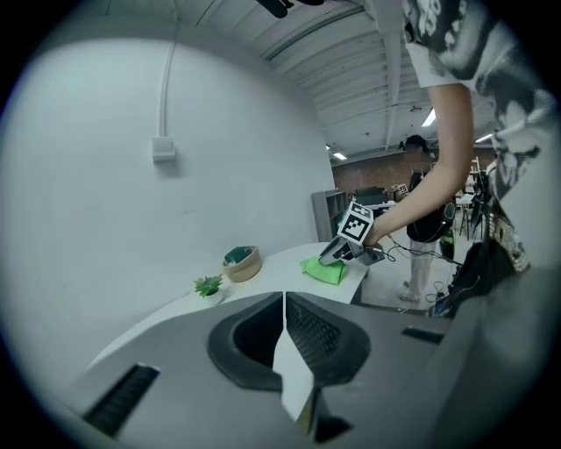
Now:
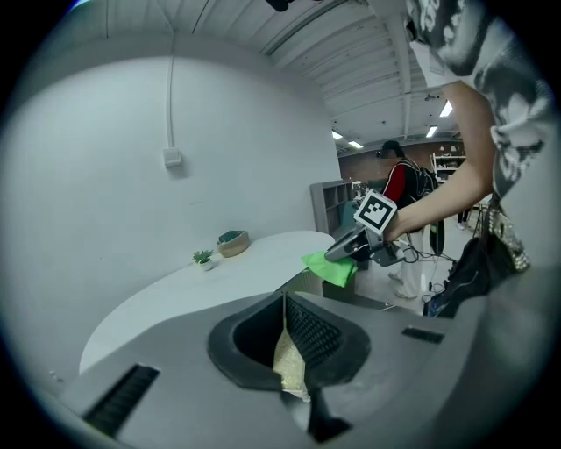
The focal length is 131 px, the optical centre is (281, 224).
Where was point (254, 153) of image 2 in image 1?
[259, 157]
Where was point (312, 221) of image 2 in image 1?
[314, 232]
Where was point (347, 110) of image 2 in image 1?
[335, 122]
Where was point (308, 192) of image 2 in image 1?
[310, 202]
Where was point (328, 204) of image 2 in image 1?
[330, 214]
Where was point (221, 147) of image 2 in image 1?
[223, 146]
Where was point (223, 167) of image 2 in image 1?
[226, 169]
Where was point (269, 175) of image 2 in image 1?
[274, 182]
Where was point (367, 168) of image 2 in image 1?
[351, 179]
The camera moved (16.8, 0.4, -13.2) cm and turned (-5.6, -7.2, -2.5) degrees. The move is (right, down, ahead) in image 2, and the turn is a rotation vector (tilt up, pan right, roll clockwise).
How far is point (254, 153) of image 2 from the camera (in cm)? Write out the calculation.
In image 1: (259, 157)
Lens distortion: too large to triangulate
Depth ≈ 87.2 cm
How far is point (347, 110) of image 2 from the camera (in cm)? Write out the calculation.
In image 1: (335, 122)
Lens distortion: too large to triangulate
Depth ≈ 210.9 cm
